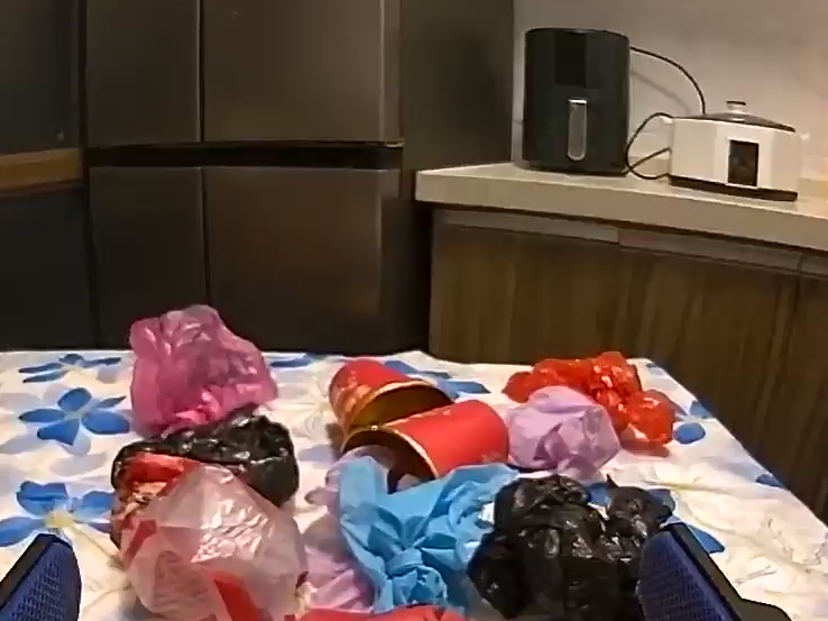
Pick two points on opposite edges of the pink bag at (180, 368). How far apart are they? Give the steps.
Actual span ≈ 10.1 cm
Edges: (132, 379), (260, 351)
Span in the image = √((260 - 132)² + (379 - 351)²) = 131 px
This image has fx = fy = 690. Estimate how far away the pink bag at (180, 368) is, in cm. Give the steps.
Depth = focal length · actual span / span in the image = 690 · 10.1 / 131 = 53.2 cm
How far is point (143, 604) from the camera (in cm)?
30.2
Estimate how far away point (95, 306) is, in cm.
146.3
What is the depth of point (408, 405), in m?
0.449
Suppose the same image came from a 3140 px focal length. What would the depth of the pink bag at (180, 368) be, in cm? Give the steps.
Depth = focal length · actual span / span in the image = 3140 · 10.1 / 131 = 242.1 cm
